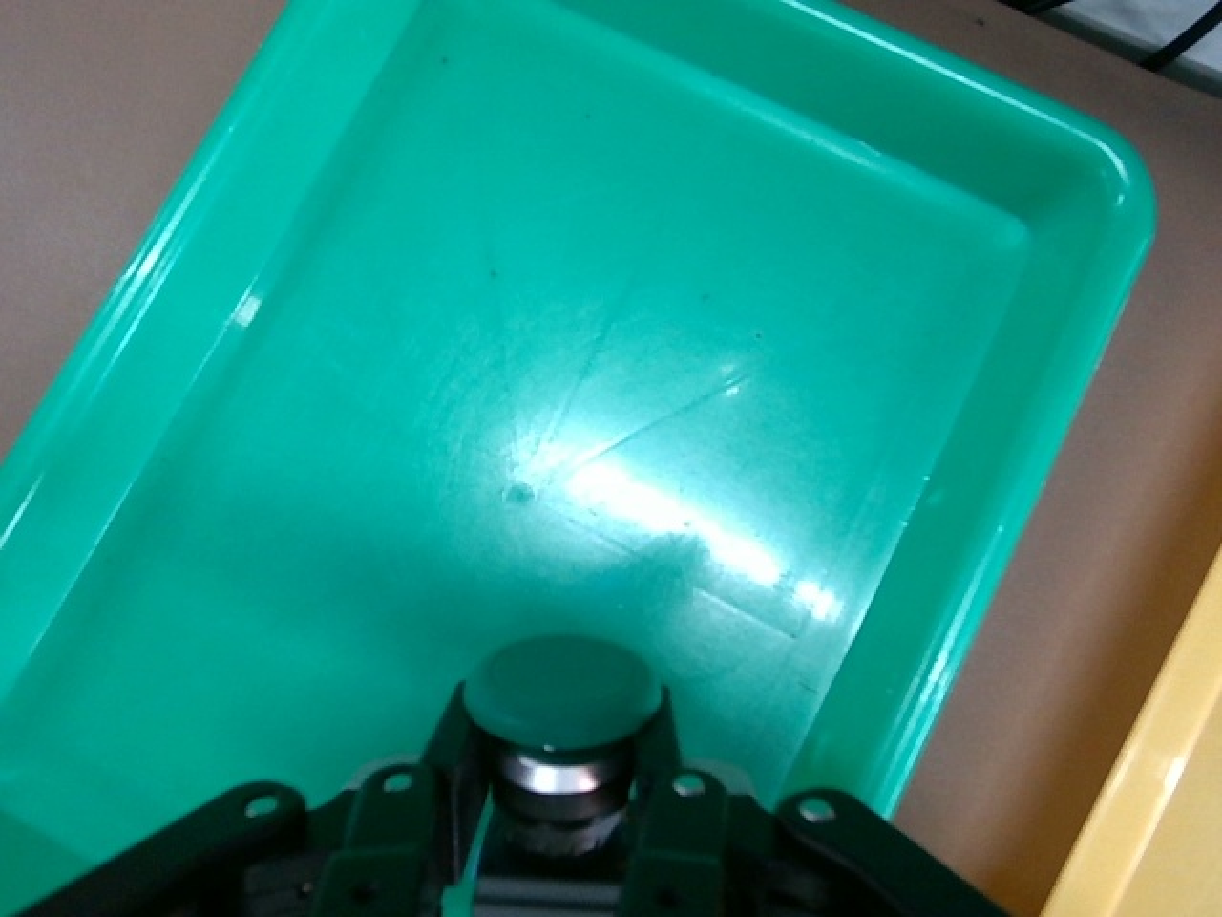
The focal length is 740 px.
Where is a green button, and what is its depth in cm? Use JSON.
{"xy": [548, 692], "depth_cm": 14.4}
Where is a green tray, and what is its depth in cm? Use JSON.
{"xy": [673, 329], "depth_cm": 22.5}
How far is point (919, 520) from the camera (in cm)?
21.4
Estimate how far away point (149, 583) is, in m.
0.218
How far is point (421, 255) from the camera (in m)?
0.230
